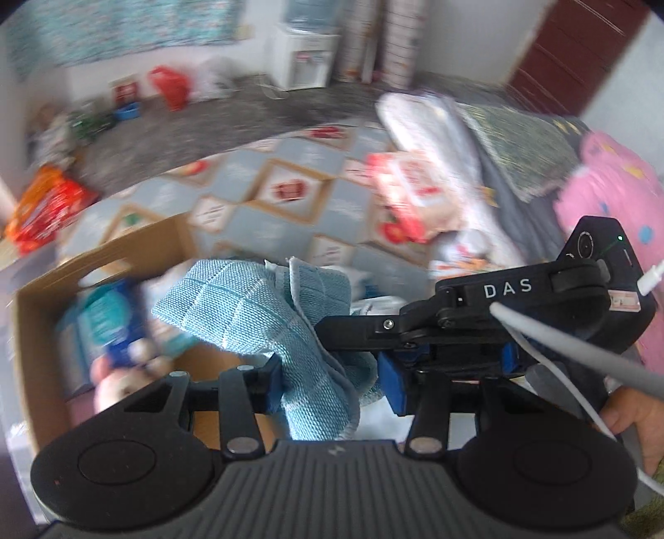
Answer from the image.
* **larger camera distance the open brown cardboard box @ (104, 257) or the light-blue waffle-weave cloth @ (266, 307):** The open brown cardboard box.
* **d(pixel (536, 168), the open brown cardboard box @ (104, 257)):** 89 centimeters.
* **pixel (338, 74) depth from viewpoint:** 150 centimeters.
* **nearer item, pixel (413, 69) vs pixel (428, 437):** Pixel (428, 437).
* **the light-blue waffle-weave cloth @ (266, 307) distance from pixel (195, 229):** 38 centimeters.
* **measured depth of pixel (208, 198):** 48 centimeters.
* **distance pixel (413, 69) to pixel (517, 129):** 127 centimeters.
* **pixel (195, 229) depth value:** 45 centimeters.
